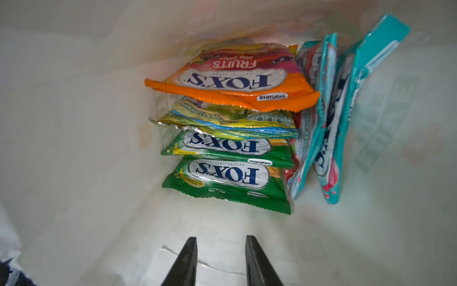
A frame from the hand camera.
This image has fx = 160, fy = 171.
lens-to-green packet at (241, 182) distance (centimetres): 16.5
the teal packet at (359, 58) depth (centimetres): 10.8
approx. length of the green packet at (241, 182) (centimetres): 12.1
